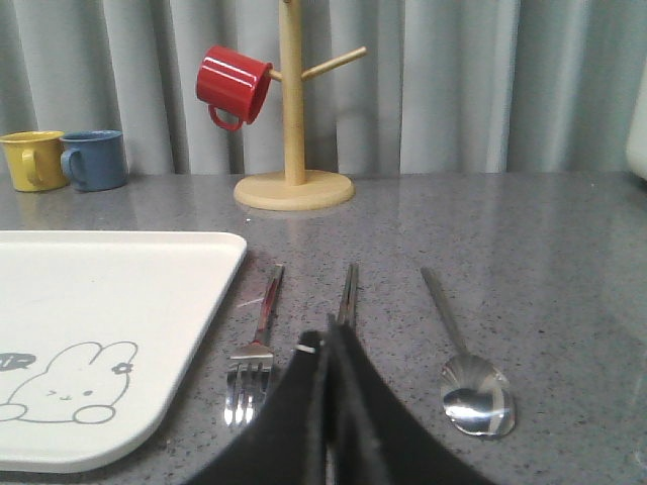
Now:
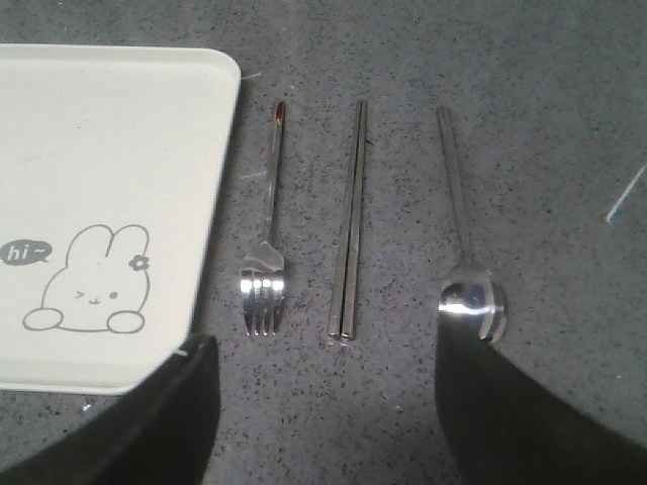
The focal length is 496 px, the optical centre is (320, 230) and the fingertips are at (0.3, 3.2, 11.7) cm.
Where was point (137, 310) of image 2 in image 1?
[110, 404]
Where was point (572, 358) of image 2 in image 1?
[600, 444]
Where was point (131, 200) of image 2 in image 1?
[128, 325]
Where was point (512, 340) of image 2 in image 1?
[527, 429]
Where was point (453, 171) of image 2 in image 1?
[442, 305]
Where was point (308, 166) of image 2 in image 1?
[303, 303]
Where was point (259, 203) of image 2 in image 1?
[253, 327]
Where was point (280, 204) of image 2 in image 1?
[273, 327]
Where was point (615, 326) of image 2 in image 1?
[638, 417]
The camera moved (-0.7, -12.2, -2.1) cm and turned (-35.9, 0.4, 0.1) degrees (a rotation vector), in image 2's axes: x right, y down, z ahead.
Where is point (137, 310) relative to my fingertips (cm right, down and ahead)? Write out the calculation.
Match in image 1: (110, 404)
Lens distortion: small
With the camera's turn undone = (110, 404) rotated by (35.9, -0.4, -0.1) degrees = (109, 83)
Shift in y = 83 - 310 = -227 px
Pixels from centre = 83 - 230 = -147 px
Depth = (focal length * move down - pixels from centre * move ahead) / shift = (496 * (-12.2) - (-147) * (-2.1)) / (-227) = (-6051.2 - 308.7) / (-227) = -6359.9 / (-227) = 28.0 cm
Right of the camera = (x - centre x) * depth / focal length = (137 - 320) * 28.0 / 496 = -10.3 cm
Down from the camera = (y - centre y) * depth / focal length = (310 - 230) * 28.0 / 496 = 4.5 cm
From the fingertips = (right, down, depth) - fingertips = (-10.3, 4.5, 28.0) - (0.3, 3.2, 11.7) = (-10.6, 1.3, 16.3) cm
Is that point where the fingertips would close? no
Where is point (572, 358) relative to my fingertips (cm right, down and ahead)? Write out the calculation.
Match in image 1: (600, 444)
Lens distortion: small
With the camera's turn undone = (600, 444) rotated by (35.9, -0.4, -0.1) degrees = (579, 119)
Shift in y = 119 - 358 = -239 px
Pixels from centre = 119 - 230 = -111 px
Depth = (focal length * move down - pixels from centre * move ahead) / shift = (496 * (-12.2) - (-111) * (-2.1)) / (-239) = (-6051.2 - 233.1) / (-239) = -6284.3 / (-239) = 26.3 cm
Right of the camera ≈ 13.2 cm
Down from the camera ≈ 6.7 cm
From the fingertips = (right, down, depth) - fingertips = (13.2, 6.7, 26.3) - (0.3, 3.2, 11.7) = (12.9, 3.5, 14.6) cm
Is that point where the fingertips would close? no
